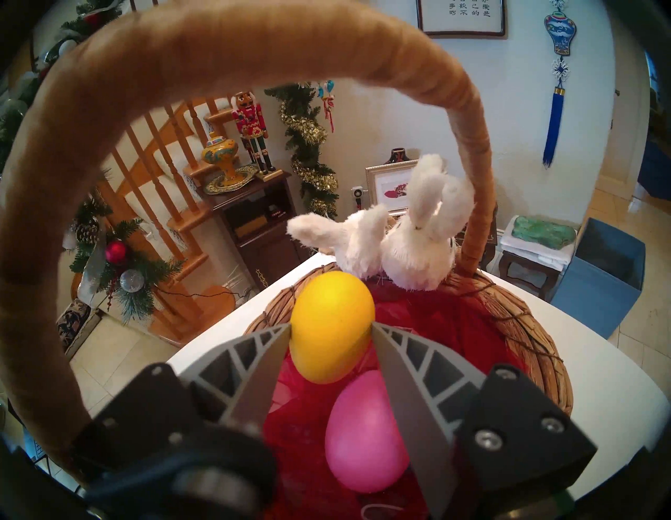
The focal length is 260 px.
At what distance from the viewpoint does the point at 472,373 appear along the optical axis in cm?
7.5

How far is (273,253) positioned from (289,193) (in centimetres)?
27.0

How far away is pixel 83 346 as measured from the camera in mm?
1406

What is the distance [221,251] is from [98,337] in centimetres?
113.6

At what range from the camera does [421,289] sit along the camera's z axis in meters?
0.188

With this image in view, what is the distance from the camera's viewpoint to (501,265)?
3.699 feet

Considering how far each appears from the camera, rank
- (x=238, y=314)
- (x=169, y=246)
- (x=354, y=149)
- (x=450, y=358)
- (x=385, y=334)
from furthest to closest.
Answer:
(x=354, y=149) → (x=169, y=246) → (x=238, y=314) → (x=385, y=334) → (x=450, y=358)

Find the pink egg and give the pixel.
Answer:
(367, 432)

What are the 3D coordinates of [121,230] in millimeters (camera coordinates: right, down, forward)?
(-658, -85, 722)

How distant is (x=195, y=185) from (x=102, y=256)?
0.582 m

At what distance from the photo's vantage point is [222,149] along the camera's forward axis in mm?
922

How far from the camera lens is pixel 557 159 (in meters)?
0.940

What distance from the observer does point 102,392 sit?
3.712 feet

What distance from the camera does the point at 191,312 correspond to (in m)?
1.134

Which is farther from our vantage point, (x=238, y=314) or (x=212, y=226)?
(x=212, y=226)

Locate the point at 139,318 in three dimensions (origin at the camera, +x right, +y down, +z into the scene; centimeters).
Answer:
(-69.1, 22.2, 84.2)

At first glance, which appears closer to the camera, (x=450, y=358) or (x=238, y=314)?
(x=450, y=358)

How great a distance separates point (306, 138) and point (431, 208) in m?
0.993
